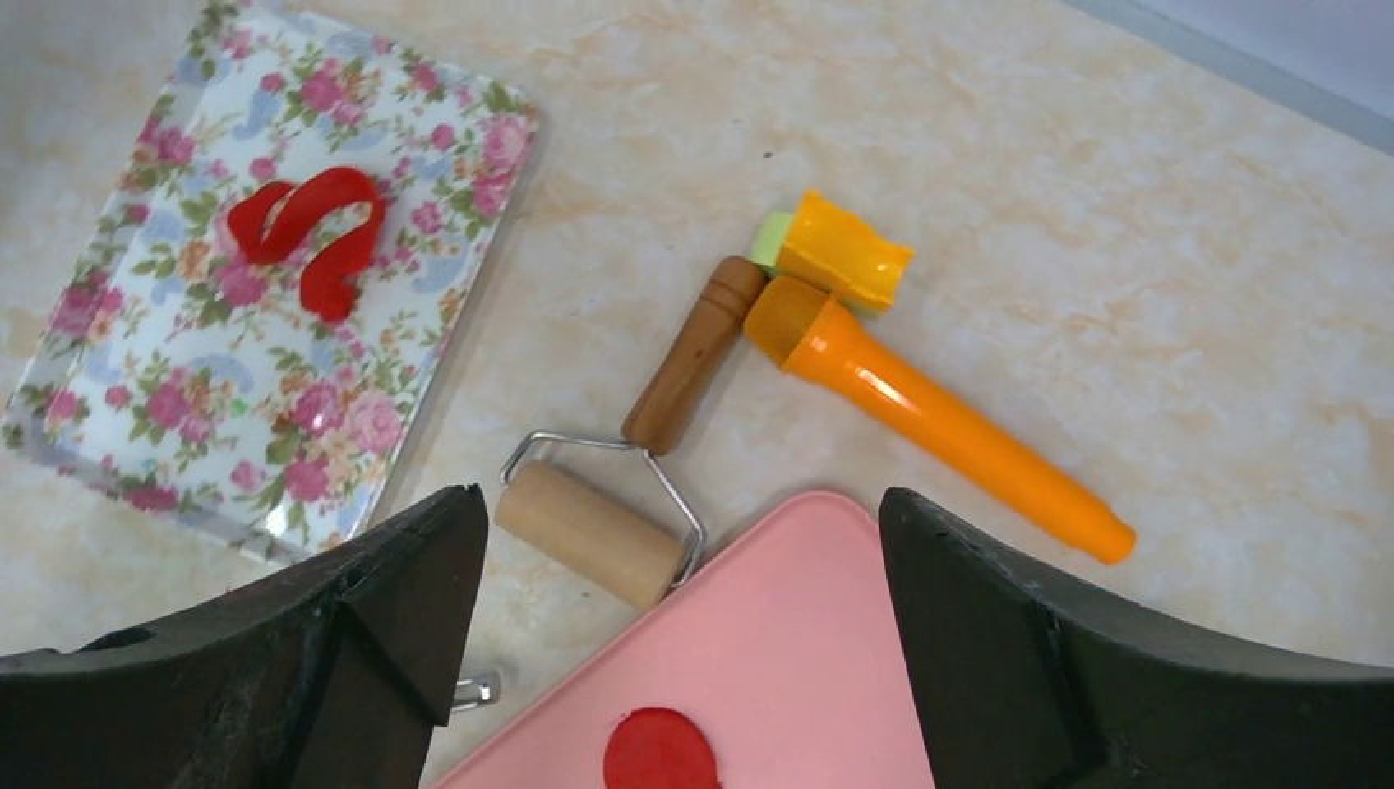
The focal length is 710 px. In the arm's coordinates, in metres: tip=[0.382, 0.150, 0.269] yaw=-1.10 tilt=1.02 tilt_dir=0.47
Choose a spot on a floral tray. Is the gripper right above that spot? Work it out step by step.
Floral tray: at (224, 410)
Where the gripper would land: (686, 504)
Gap right in the picture ≈ -0.263 m
Gap up in the picture ≈ 0.051 m
Picture right, in the arm's axes = (cos(yaw), sin(yaw)) = (cos(-1.10), sin(-1.10)) = (0.454, -0.891)
Picture up, in the arm's axes = (-sin(yaw), cos(yaw)) = (0.891, 0.454)
Move = gap right · picture right + gap up · picture up = -0.263 · (0.454, -0.891) + 0.051 · (0.891, 0.454) = (-0.074, 0.257) m
Goal = tip + move = (0.382, 0.150) + (-0.074, 0.257) = (0.308, 0.407) m
Length of the move = √((-0.074)² + 0.257²) = 0.267 m
Lined up (within 0.02 m)? 0.267 ≥ 0.02, so no
